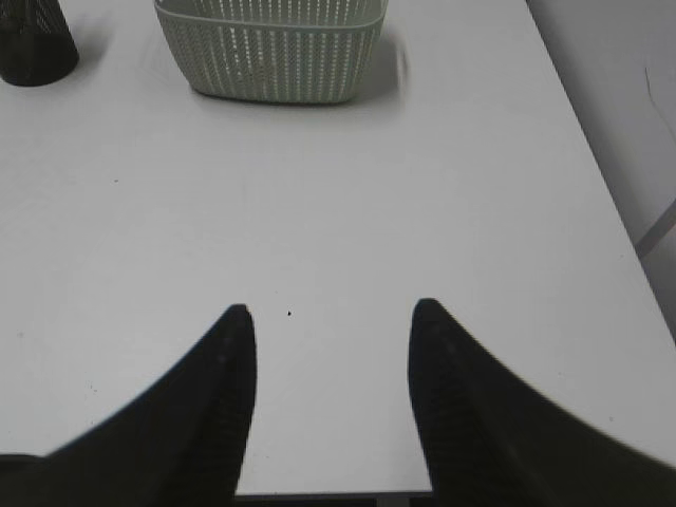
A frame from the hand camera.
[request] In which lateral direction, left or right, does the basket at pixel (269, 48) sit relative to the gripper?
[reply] Confirmed: left.
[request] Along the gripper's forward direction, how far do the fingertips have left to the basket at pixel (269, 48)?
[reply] 37.7 cm from the fingertips.
